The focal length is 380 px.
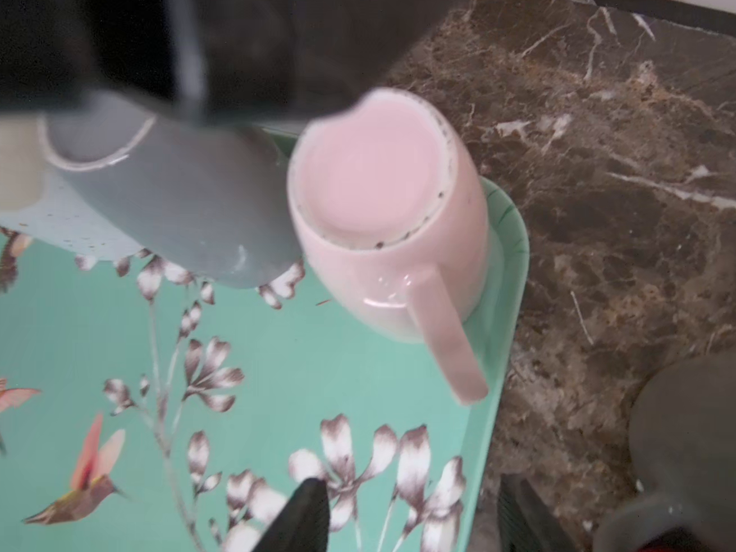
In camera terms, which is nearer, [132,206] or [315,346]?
[132,206]

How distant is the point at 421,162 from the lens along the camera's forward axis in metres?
0.111

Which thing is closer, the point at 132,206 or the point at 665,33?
the point at 132,206

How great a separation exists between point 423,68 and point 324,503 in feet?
0.784

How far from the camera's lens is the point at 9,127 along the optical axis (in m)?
0.183

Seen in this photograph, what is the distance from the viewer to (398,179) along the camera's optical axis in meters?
0.112

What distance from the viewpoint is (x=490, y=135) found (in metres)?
0.222

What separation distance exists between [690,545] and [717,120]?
7.91 inches

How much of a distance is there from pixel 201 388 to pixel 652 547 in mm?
234

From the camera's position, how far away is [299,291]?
0.227 metres

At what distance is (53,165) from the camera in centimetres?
14.9

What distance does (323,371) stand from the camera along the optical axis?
21.2 cm

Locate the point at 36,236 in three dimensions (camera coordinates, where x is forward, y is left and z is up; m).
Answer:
(0.230, 0.178, 0.020)

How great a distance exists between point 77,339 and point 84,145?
0.518ft

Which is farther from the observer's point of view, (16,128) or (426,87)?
(426,87)

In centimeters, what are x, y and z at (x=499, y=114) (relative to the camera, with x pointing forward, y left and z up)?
(22.3, -8.2, 9.3)

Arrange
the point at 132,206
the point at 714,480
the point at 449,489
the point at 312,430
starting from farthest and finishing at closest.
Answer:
the point at 312,430
the point at 449,489
the point at 132,206
the point at 714,480

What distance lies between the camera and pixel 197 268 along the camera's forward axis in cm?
20.7

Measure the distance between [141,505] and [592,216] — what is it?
0.289 m

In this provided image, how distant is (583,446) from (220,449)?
0.623ft

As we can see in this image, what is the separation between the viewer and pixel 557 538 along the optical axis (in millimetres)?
66

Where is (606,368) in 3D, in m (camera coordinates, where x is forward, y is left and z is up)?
(0.176, -0.121, -0.044)

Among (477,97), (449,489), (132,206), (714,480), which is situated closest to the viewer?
(714,480)
